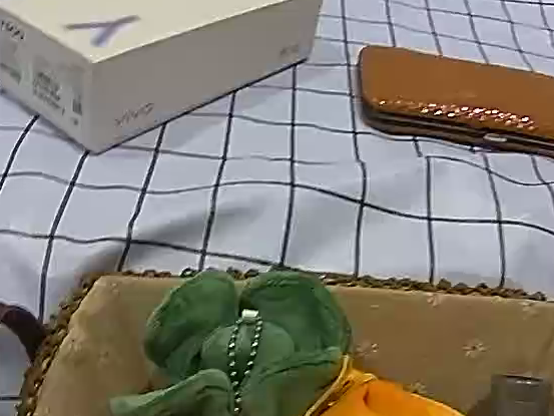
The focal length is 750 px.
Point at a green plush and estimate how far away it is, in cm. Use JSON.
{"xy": [204, 333], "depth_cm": 28.2}
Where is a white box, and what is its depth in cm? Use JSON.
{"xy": [110, 53], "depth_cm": 33.9}
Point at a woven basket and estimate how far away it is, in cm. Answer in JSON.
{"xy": [444, 338], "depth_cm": 32.1}
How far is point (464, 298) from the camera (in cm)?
31.6
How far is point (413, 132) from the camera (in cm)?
40.5
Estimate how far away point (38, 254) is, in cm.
31.5
